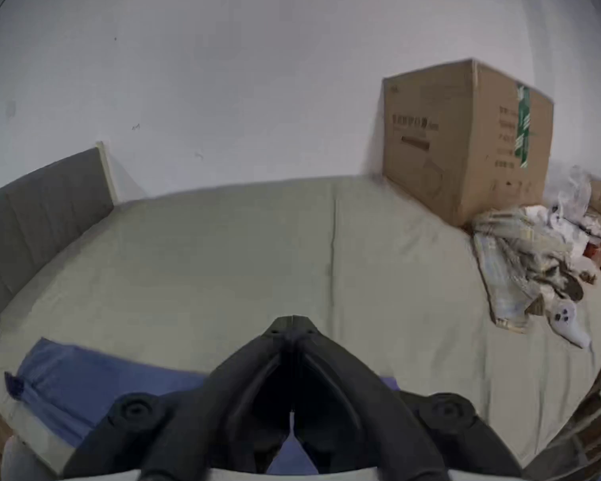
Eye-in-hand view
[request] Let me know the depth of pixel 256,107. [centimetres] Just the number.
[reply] 89.8
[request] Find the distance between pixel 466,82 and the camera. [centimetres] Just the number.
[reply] 40.3
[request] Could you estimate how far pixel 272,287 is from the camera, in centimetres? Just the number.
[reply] 43.5
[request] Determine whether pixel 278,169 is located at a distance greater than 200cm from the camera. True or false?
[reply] false
